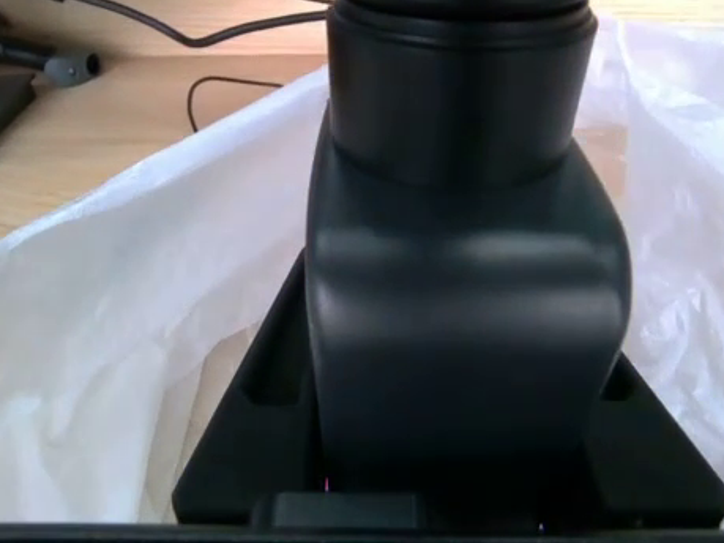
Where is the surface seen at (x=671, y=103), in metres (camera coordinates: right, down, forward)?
(0.090, -0.049, 0.147)

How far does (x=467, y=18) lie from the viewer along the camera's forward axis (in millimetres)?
52

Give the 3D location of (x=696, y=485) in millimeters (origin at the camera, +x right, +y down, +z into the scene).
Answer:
(44, 28, 67)

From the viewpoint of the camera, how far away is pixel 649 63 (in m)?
0.15

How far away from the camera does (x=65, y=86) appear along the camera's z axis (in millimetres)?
418

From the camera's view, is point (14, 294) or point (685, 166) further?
point (685, 166)

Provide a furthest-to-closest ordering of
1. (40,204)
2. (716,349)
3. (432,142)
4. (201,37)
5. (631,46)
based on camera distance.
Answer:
(201,37) → (40,204) → (631,46) → (716,349) → (432,142)

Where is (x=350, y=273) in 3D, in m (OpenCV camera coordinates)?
(-0.001, 0.000, 0.056)

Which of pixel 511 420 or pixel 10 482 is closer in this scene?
pixel 511 420

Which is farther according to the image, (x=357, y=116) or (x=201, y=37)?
(x=201, y=37)

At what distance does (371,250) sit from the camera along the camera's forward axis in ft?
0.18

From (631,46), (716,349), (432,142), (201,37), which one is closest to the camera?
(432,142)

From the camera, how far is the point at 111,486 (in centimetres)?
13.5

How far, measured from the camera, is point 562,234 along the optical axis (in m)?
0.06

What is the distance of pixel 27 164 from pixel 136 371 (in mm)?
254

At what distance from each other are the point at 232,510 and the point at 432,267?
3.9 centimetres

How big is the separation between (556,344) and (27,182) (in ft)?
1.13

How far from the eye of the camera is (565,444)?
0.07 metres

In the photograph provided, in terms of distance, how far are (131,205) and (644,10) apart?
37.9cm

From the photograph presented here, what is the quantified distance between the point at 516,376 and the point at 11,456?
11.0 centimetres

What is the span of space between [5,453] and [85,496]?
2.5 cm

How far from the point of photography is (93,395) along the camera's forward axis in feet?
0.44

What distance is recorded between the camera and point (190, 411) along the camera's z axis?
0.16 meters
